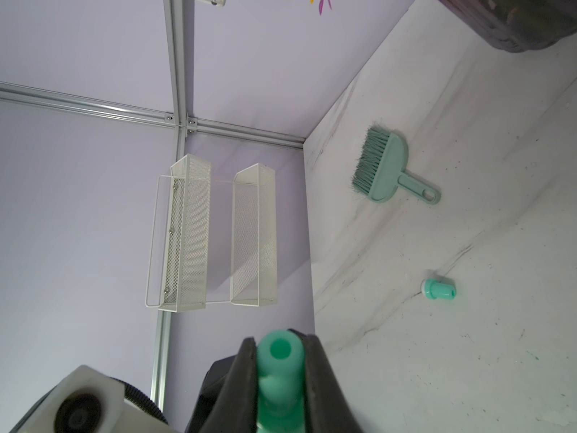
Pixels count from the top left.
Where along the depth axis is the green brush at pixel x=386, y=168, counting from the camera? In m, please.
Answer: 0.447
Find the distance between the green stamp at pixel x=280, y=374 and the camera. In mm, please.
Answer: 77
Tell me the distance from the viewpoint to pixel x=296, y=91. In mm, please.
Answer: 629
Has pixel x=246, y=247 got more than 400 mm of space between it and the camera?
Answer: Yes
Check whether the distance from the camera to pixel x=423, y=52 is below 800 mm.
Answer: Yes
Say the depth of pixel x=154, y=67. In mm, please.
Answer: 531
